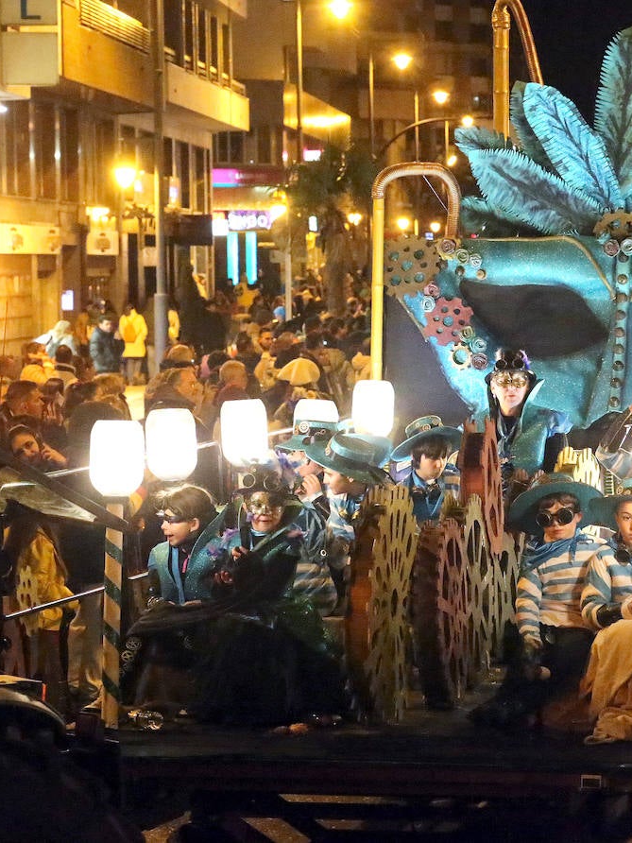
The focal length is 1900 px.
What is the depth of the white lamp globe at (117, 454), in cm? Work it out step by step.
Edges: (116, 419), (116, 498)
Actual size ≈ 28.7 cm
Apparent size = 498 − 419 = 79 px
Depth = focal length × actual size / apparent size = 1900 × 28.7 / 79 = 690.3 cm
